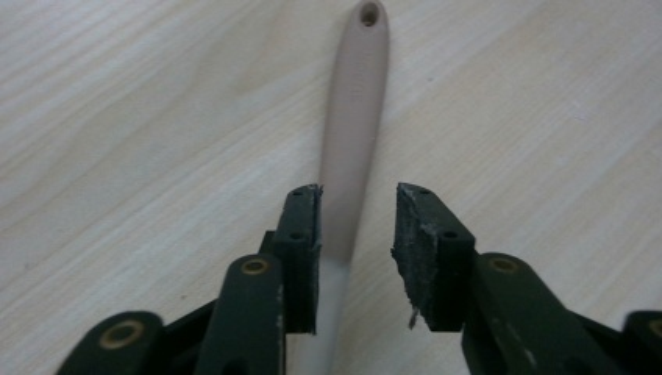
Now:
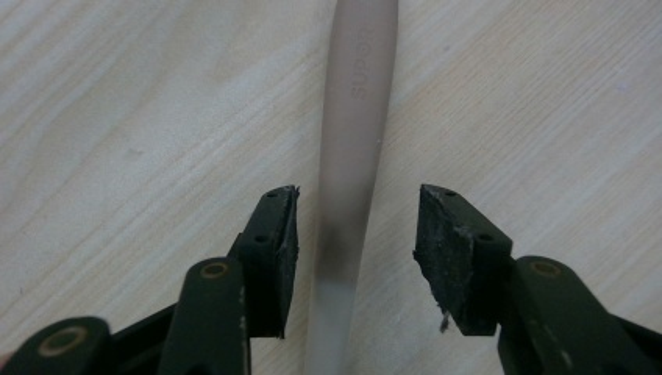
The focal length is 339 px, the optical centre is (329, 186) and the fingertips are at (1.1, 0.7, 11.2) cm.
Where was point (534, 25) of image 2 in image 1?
[502, 66]
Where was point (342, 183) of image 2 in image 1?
[340, 174]
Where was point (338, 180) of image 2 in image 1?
[335, 171]
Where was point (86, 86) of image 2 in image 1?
[129, 91]
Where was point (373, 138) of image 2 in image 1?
[368, 135]
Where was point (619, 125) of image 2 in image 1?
[584, 148]
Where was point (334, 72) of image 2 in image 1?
[337, 84]
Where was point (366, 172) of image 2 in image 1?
[360, 164]
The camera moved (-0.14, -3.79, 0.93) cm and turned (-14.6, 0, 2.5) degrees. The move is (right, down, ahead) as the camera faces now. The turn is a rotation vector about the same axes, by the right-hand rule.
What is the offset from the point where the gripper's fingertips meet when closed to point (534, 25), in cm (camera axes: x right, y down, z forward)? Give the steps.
Match in image 1: (502, 66)
Lens distortion: small
With the camera's turn undone = (502, 66) rotated by (14.6, 0, -2.5) degrees = (518, -53)
Disparity in y = -53 − 25 = -78 px
Pixels from centre = -53 − 186 = -239 px
Depth = (focal length × move down − pixels from centre × move ahead) ÷ disparity = (339 × (-3.79) − (-239) × 0.93) ÷ (-78) = (-1284.81 − (-222.27)) ÷ (-78) = -1062.54 ÷ (-78) = 13.6 cm
Right of the camera = (x − centre x) × depth ÷ focal length = (534 − 329) × 13.6 ÷ 339 = 8.2 cm
Down from the camera = (y − centre y) × depth ÷ focal length = (25 − 186) × 13.6 ÷ 339 = -6.5 cm
From the fingertips = (right, down, depth) − fingertips = (8.2, -6.5, 13.6) − (1.1, 0.7, 11.2) = (7.1, -7.2, 2.4) cm
Would the fingertips close on that exact spot? no
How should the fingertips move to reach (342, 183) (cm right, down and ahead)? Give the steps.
Match in image 1: (340, 174)
Lens distortion: small
With the camera's turn undone = (340, 174) rotated by (14.6, 0, -2.5) degrees = (338, 84)
Disparity in y = 84 − 183 = -99 px
Pixels from centre = 84 − 186 = -102 px
Depth = (focal length × move down − pixels from centre × move ahead) ÷ disparity = (339 × (-3.79) − (-102) × 0.93) ÷ (-99) = (-1284.81 − (-94.86)) ÷ (-99) = -1189.95 ÷ (-99) = 12.0 cm
Right of the camera = (x − centre x) × depth ÷ focal length = (342 − 329) × 12.0 ÷ 339 = 0.5 cm
Down from the camera = (y − centre y) × depth ÷ focal length = (183 − 186) × 12.0 ÷ 339 = -0.1 cm
From the fingertips = (right, down, depth) − fingertips = (0.5, -0.1, 12.0) − (1.1, 0.7, 11.2) = (-0.6, -0.8, 0.8) cm
Would the fingertips close on that exact spot? maybe
